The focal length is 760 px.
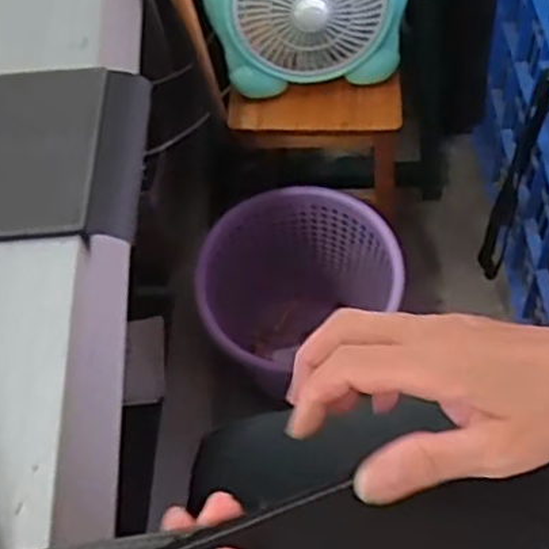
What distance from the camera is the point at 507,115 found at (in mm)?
1123

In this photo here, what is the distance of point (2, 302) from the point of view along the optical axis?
510 millimetres

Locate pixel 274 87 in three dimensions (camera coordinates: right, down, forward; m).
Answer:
(0.000, -0.238, 0.962)

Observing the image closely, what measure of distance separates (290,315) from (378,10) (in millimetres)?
546

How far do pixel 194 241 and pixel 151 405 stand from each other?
0.801 ft

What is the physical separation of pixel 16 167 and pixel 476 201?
0.935 metres

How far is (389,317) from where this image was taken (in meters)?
0.358

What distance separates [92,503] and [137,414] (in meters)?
0.534

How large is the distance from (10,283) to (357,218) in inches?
24.67

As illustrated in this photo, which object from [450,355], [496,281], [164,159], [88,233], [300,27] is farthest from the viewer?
[496,281]

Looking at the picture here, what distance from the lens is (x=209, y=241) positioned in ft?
3.559

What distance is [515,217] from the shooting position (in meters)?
1.116

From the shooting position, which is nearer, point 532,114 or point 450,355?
point 450,355

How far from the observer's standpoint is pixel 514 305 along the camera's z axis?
3.763ft

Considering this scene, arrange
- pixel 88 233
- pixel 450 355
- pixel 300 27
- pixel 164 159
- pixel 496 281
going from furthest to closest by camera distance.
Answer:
pixel 496 281 > pixel 164 159 > pixel 300 27 > pixel 88 233 > pixel 450 355

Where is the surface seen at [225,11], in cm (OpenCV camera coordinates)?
(-5.8, -31.0, 88.9)

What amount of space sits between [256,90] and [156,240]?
9.98 inches

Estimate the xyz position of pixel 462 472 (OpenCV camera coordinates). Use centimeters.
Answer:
(8.0, 8.4, 32.3)

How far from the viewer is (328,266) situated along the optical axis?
116.1 cm

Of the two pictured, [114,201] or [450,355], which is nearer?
[450,355]

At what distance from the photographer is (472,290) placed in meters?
1.251

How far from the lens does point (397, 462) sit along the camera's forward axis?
0.326 m

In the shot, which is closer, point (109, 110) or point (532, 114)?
point (109, 110)
